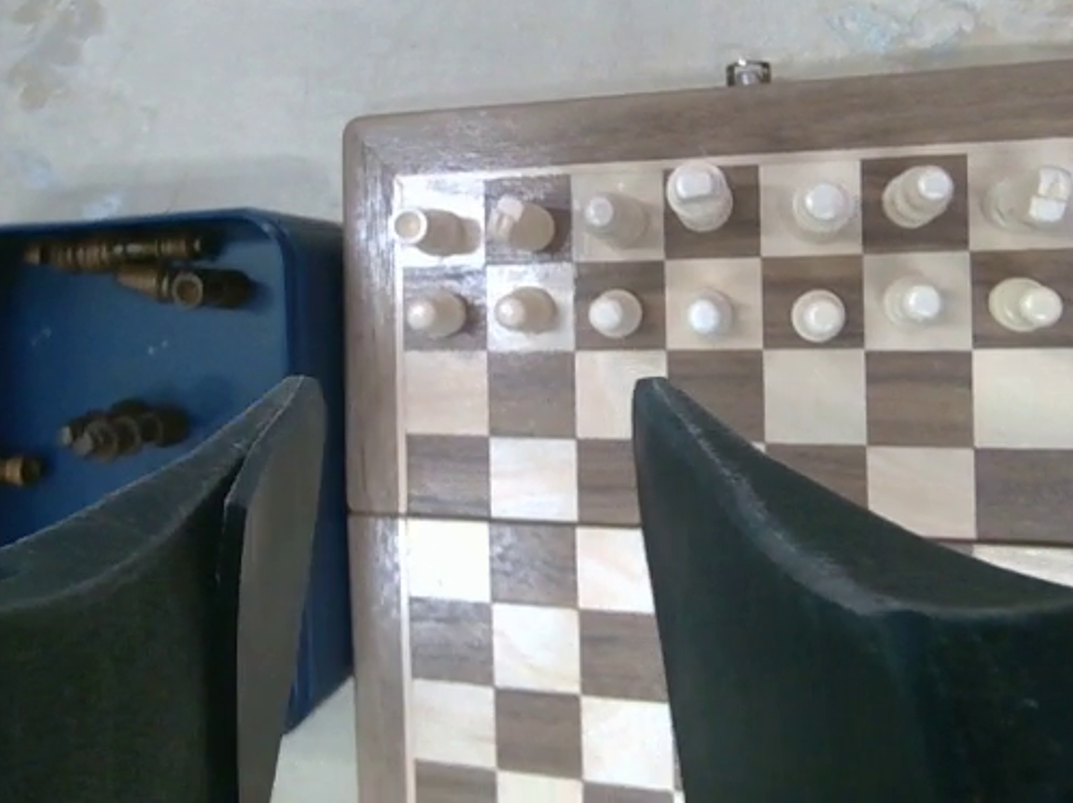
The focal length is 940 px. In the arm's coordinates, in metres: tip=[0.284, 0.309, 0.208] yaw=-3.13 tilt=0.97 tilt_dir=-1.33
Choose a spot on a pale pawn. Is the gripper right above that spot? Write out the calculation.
Pale pawn: pixel (916, 194)
Spot straight below the gripper: (655, 364)
Gap right in the picture ≈ 0.083 m
Gap up in the picture ≈ 0.051 m
Picture right, in the arm's axes = (cos(yaw), sin(yaw)) = (cos(-3.13), sin(-3.13)) = (-1.000, -0.012)
Picture up, in the arm's axes = (-sin(yaw), cos(yaw)) = (0.012, -1.000)
Move = gap right × picture right + gap up × picture up = 0.083 × (-1.000, -0.012) + 0.051 × (0.012, -1.000) = (-0.082, -0.052) m
New position = tip + move = (0.284, 0.309) + (-0.082, -0.052) = (0.202, 0.257) m
Length of the move = √((-0.082)² + (-0.052)²) = 0.097 m
Lined up (within 0.02 m)? 0.097 ≥ 0.02, so no
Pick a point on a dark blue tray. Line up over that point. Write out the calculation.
Dark blue tray: pixel (16, 345)
Spot straight below the gripper: (655, 364)
Gap right in the picture ≈ -0.278 m
Gap up in the picture ≈ 0.006 m
Picture right, in the arm's axes = (cos(yaw), sin(yaw)) = (cos(-3.13), sin(-3.13)) = (-1.000, -0.012)
Picture up, in the arm's axes = (-sin(yaw), cos(yaw)) = (0.012, -1.000)
Move = gap right × picture right + gap up × picture up = -0.278 × (-1.000, -0.012) + 0.006 × (0.012, -1.000) = (0.278, -0.003) m
New position = tip + move = (0.284, 0.309) + (0.278, -0.003) = (0.562, 0.306) m
Length of the move = √(0.278² + (-0.003)²) = 0.278 m
Lined up to begin with (within 0.02 m)? 0.278 ≥ 0.02, so no
